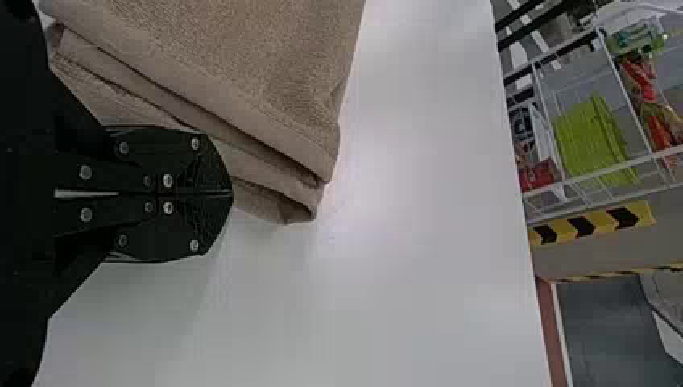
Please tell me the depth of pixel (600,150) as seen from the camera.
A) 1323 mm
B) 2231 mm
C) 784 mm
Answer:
A)
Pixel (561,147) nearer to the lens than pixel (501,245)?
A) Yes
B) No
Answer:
B)
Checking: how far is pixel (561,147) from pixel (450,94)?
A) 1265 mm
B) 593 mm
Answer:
A)
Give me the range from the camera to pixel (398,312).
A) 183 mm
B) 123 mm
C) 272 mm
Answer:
C)
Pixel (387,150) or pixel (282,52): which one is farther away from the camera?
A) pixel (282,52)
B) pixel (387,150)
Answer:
B)
